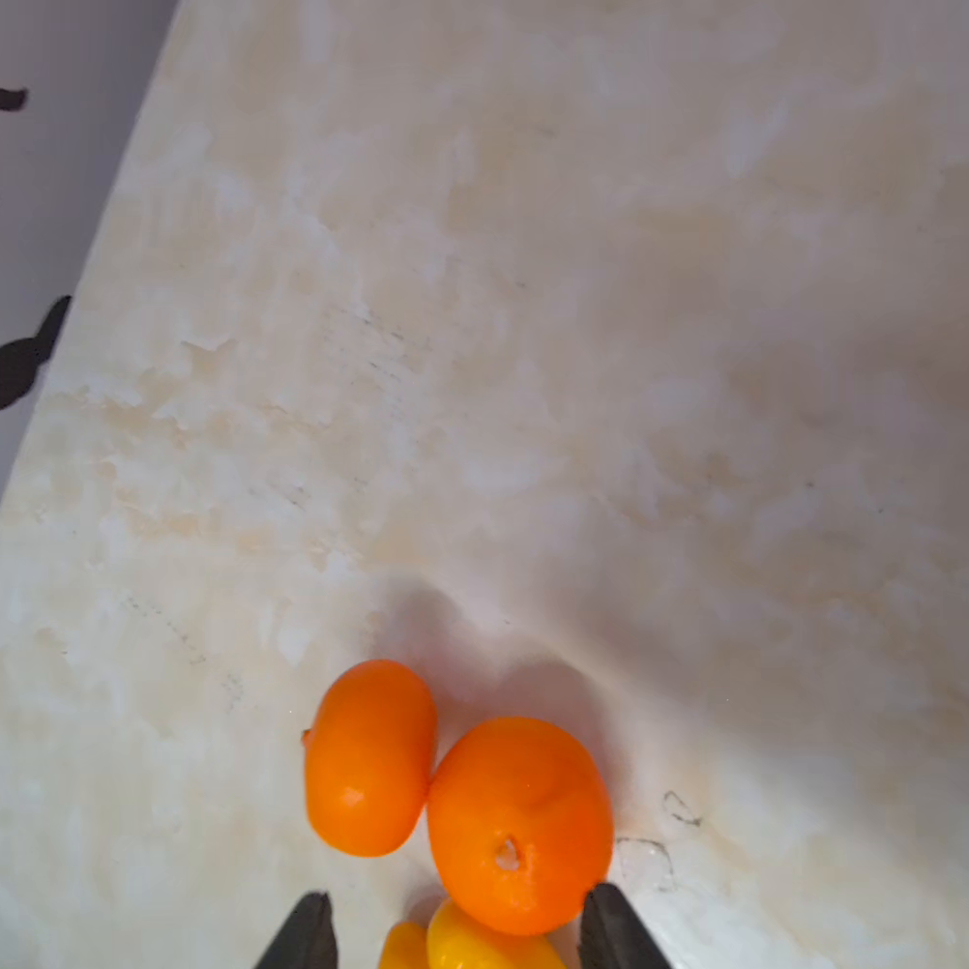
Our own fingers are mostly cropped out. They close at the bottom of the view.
**Is the orange at (517,811) located at the right of the gripper, in this picture?
1: Yes
2: No**
1

**how far is the orange at (517,811) in front of gripper along the direction its pointing
1: 0.064 m
2: 0.039 m
3: 0.175 m
4: 0.106 m**
2

